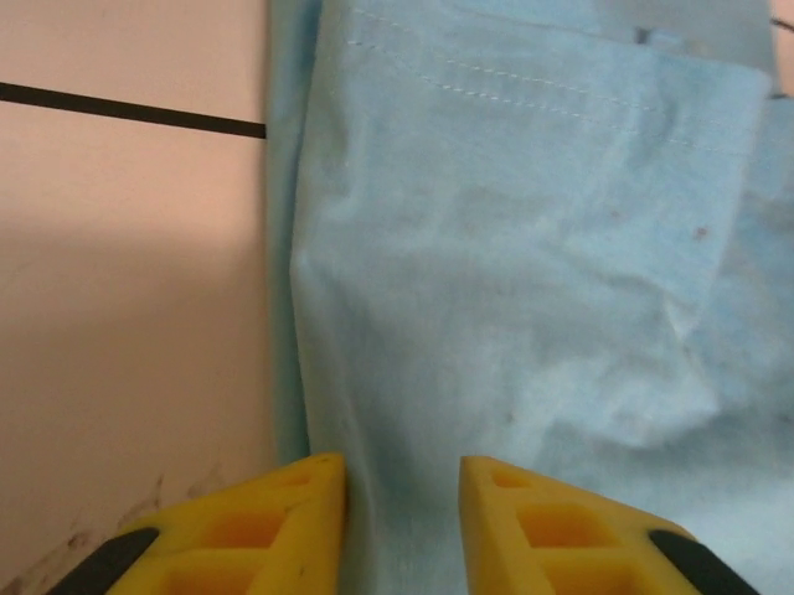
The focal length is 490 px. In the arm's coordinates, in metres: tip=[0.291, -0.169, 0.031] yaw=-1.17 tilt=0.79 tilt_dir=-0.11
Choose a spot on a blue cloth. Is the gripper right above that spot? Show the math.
Blue cloth: pixel (521, 248)
Going straight down, the gripper lands at: (388, 474)
Gap right in the picture ≈ 0.037 m
Gap up in the picture ≈ 0.053 m
Picture right, in the arm's axes = (cos(yaw), sin(yaw)) = (cos(-1.17), sin(-1.17)) = (0.390, -0.921)
Picture up, in the arm's axes = (-sin(yaw), cos(yaw)) = (0.921, 0.390)
Move = gap right · picture right + gap up · picture up = 0.037 · (0.390, -0.921) + 0.053 · (0.921, 0.390) = (0.063, -0.013) m
New position = tip + move = (0.291, -0.169) + (0.063, -0.013) = (0.354, -0.182) m
Length of the move = √(0.063² + (-0.013)²) = 0.064 m
Lined up (within 0.02 m)? 0.064 ≥ 0.02, so no
